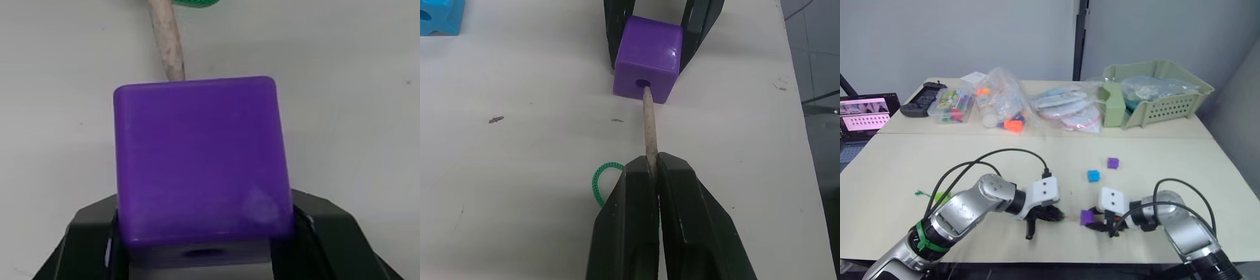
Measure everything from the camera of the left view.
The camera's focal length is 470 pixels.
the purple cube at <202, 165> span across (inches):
1.1
